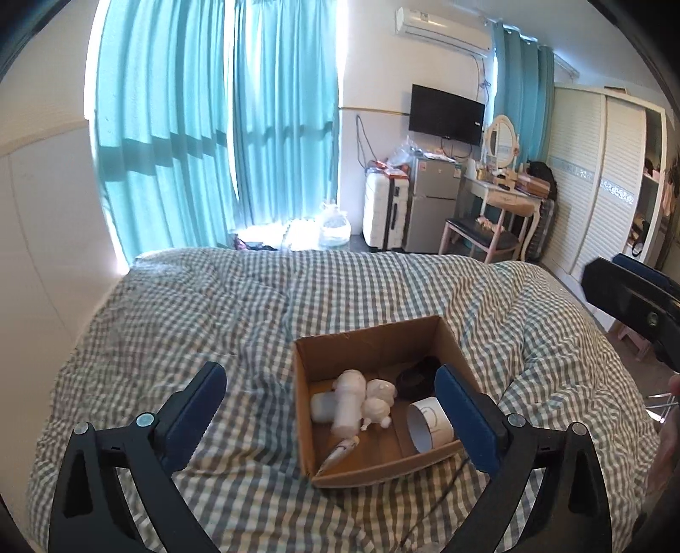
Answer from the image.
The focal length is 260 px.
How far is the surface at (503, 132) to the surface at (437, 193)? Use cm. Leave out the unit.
108
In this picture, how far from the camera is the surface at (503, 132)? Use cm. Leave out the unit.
170
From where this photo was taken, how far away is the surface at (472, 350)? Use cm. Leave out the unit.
41
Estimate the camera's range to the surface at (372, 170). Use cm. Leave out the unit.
185
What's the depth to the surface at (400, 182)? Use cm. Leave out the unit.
171
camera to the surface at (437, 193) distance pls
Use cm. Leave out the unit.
179
